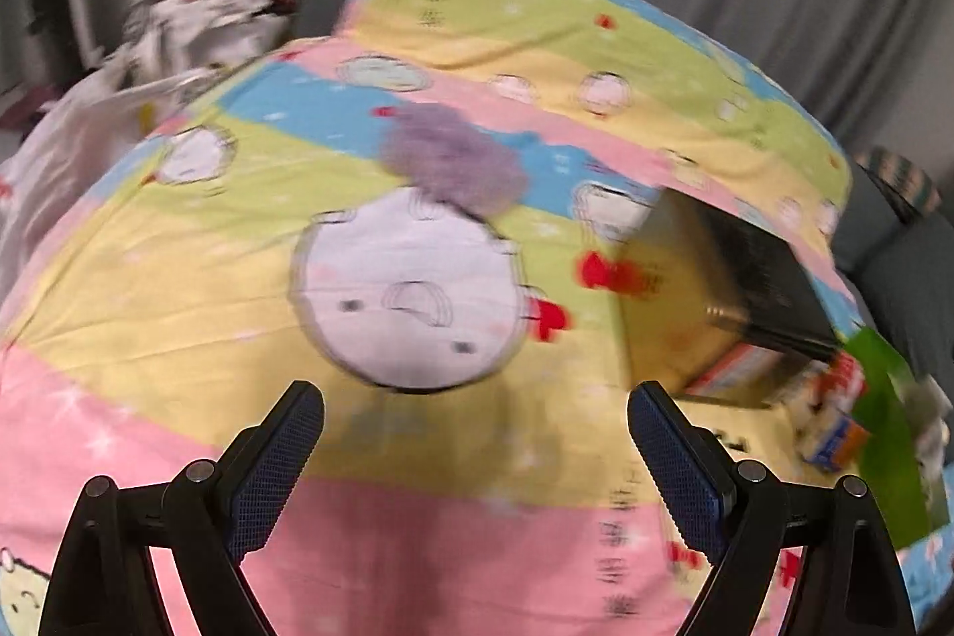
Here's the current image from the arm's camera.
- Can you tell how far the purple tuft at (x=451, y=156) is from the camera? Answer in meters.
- 0.286 meters
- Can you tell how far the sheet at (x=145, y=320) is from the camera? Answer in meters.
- 0.163 meters
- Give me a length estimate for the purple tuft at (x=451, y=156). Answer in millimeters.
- 116 millimeters
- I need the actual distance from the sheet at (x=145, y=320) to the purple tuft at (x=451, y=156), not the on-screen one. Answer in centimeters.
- 22.4 centimeters
